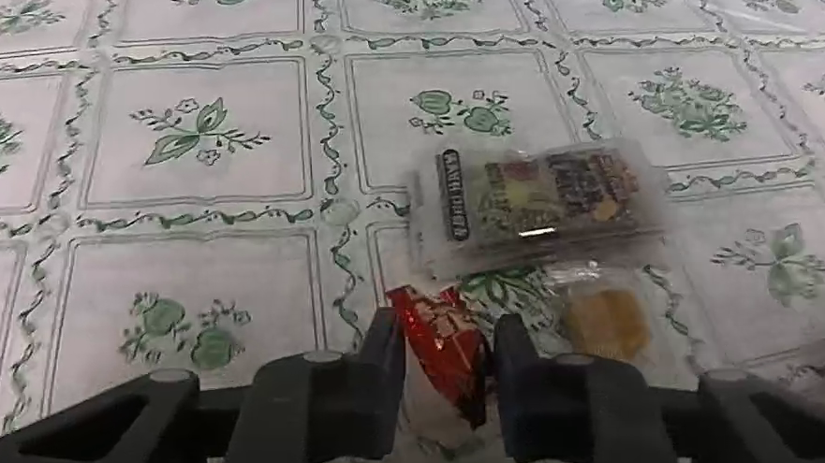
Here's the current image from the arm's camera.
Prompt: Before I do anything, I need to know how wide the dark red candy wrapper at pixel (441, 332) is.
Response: Somewhere near 1.4 centimetres.

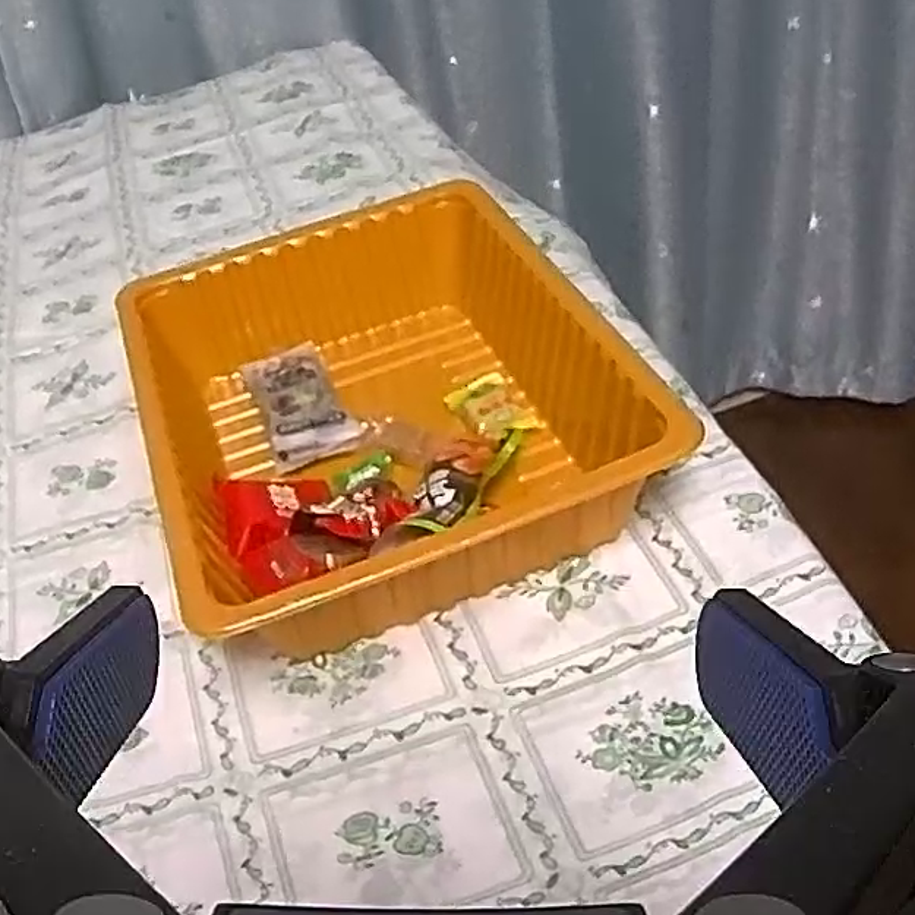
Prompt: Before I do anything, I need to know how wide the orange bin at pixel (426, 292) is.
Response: Somewhere near 21.5 centimetres.

